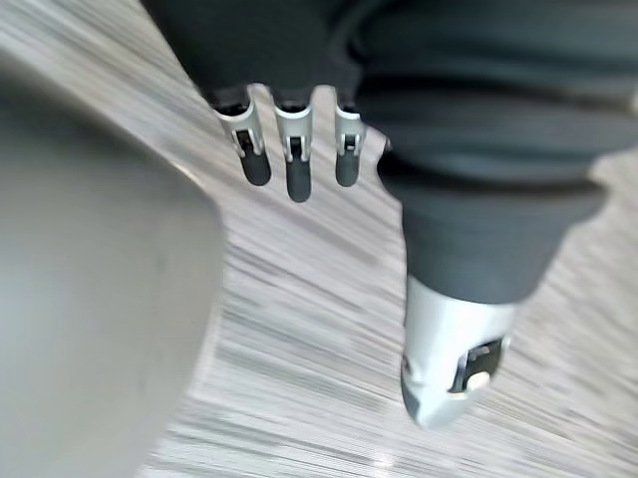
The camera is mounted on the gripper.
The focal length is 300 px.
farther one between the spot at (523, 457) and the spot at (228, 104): spot at (523, 457)
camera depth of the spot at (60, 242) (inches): 3.1
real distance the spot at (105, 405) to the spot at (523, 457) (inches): 51.3
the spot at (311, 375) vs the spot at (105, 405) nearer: spot at (105, 405)
